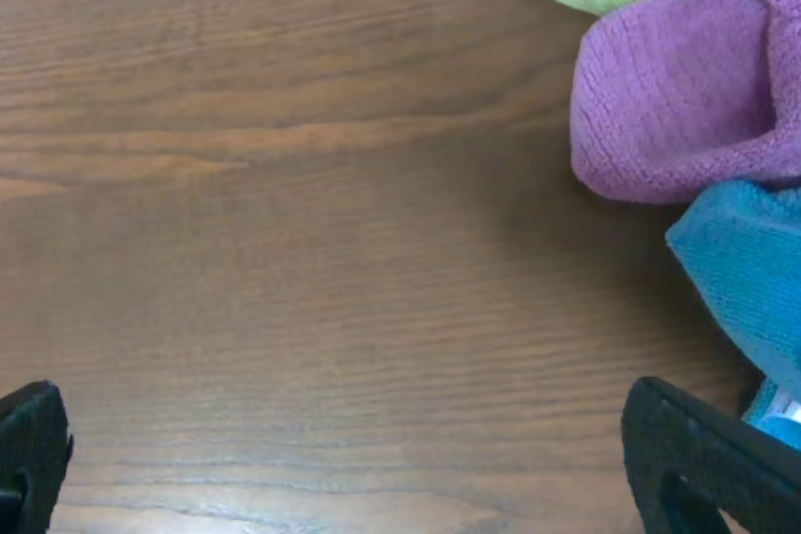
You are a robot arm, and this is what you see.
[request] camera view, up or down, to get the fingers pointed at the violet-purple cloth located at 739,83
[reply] up
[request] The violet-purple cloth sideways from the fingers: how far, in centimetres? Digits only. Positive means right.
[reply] 18.6
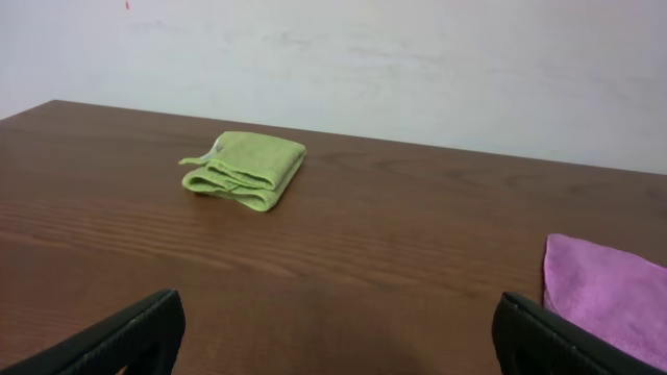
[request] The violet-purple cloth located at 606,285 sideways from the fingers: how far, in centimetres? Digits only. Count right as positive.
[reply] 28.2
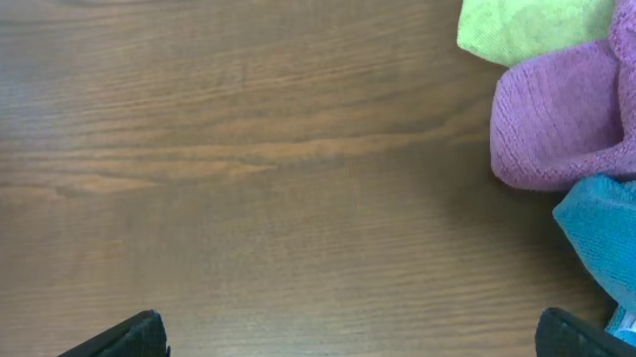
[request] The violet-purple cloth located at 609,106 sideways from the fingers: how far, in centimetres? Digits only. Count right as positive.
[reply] 18.3
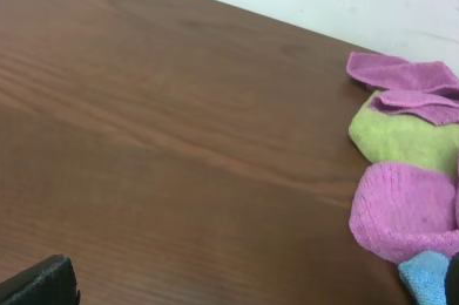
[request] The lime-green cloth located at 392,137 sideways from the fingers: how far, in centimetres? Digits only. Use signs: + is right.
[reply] 13.6
